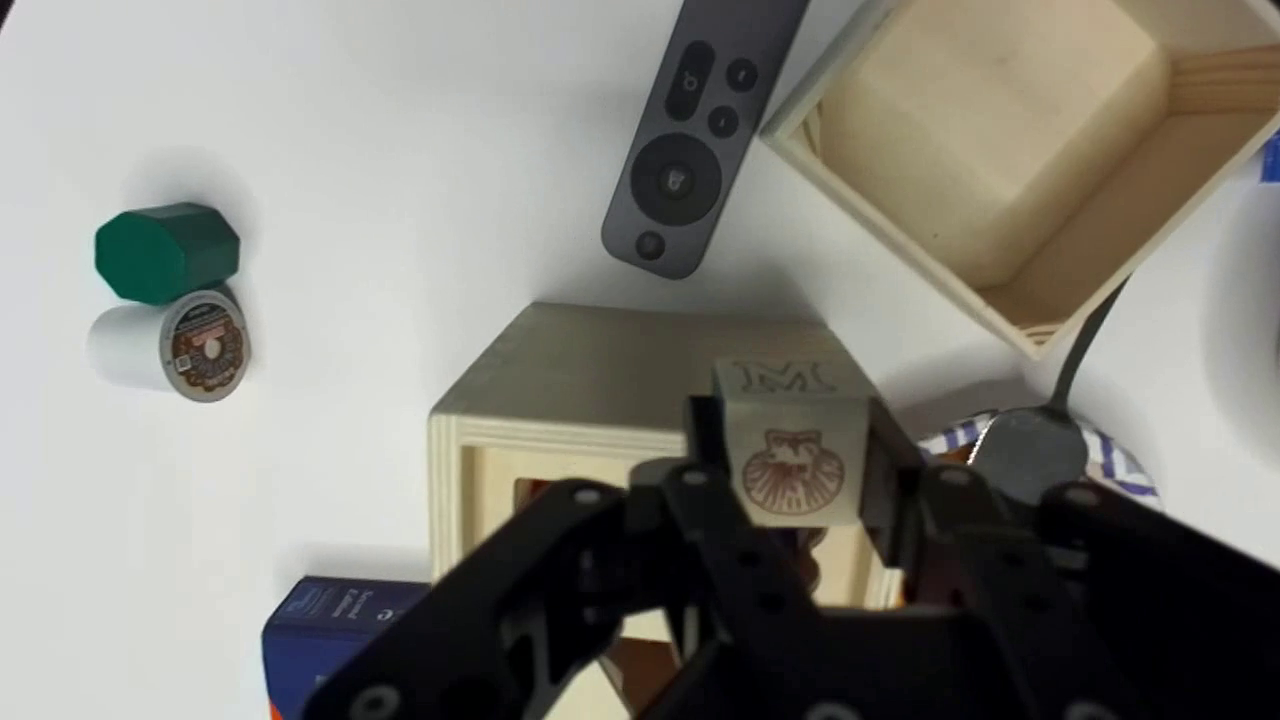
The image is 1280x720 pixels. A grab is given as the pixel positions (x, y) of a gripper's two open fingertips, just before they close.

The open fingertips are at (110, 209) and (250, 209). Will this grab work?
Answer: Yes

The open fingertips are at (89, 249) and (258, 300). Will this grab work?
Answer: Yes

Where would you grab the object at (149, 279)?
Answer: [[76, 319], [254, 312]]

